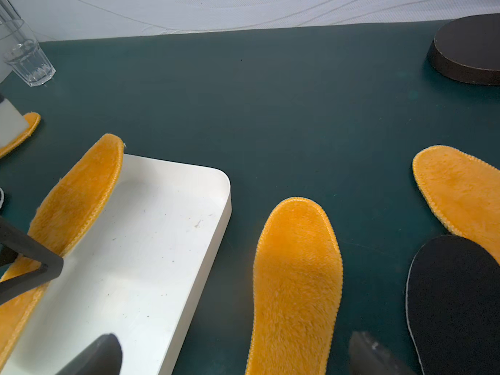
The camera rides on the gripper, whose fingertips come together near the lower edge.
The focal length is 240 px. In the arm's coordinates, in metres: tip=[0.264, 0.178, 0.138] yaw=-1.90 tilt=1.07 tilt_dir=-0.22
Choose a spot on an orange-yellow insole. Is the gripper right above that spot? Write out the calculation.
Orange-yellow insole: at (297, 268)
Spot straight below the gripper: (254, 374)
Offset right in the picture ≈ 0.045 m
Offset up in the picture ≈ 0.078 m
Picture right, in the arm's axes = (cos(yaw), sin(yaw)) = (cos(-1.90), sin(-1.90)) = (-0.323, -0.946)
Picture up, in the arm's axes = (-sin(yaw), cos(yaw)) = (0.946, -0.323)
Move = offset right · picture right + offset up · picture up = 0.045 · (-0.323, -0.946) + 0.078 · (0.946, -0.323) = (0.059, -0.068) m
Goal = tip + move = (0.264, 0.178) + (0.059, -0.068) = (0.323, 0.110) m
Length of the move = √(0.059² + (-0.068)²) = 0.090 m
Lined up (within 0.02 m)? 0.090 ≥ 0.02, so no
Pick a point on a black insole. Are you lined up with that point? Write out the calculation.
Black insole: at (473, 330)
Spot straight below the gripper: (254, 374)
Offset right in the picture ≈ 0.167 m
Offset up in the picture ≈ 0.027 m
Picture right, in the arm's axes = (cos(yaw), sin(yaw)) = (cos(-1.90), sin(-1.90)) = (-0.323, -0.946)
Picture up, in the arm's axes = (-sin(yaw), cos(yaw)) = (0.946, -0.323)
Move = offset right · picture right + offset up · picture up = 0.167 · (-0.323, -0.946) + 0.027 · (0.946, -0.323) = (-0.028, -0.167) m
Goal = tip + move = (0.264, 0.178) + (-0.028, -0.167) = (0.236, 0.011) m
Length of the move = √((-0.028)² + (-0.167)²) = 0.169 m
Lined up (within 0.02 m)? 0.169 ≥ 0.02, so no
